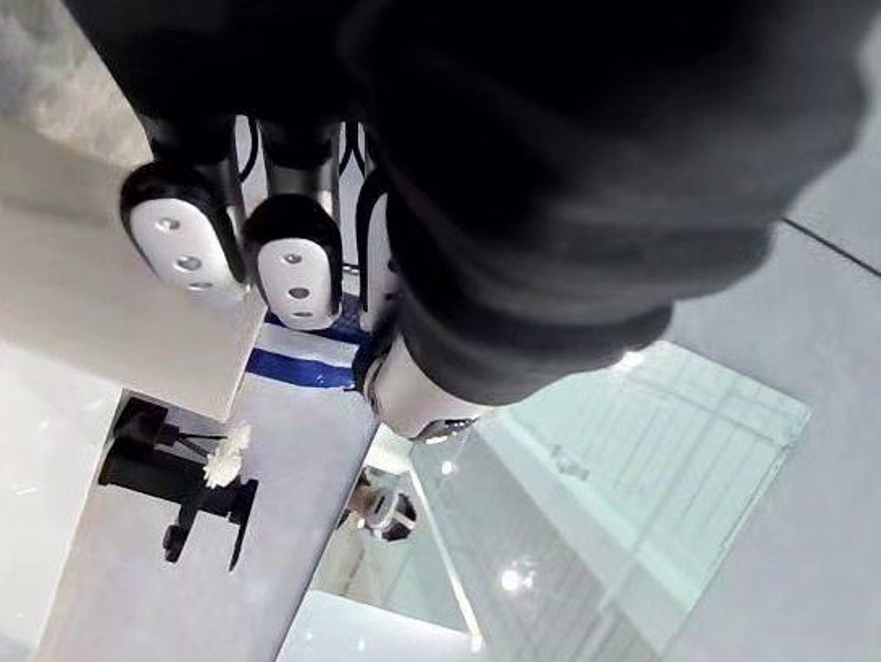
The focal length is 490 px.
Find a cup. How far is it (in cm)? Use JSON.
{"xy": [26, 267], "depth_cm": 14.5}
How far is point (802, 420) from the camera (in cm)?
77.3
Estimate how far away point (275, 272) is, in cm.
10.3
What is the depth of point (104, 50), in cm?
6.6
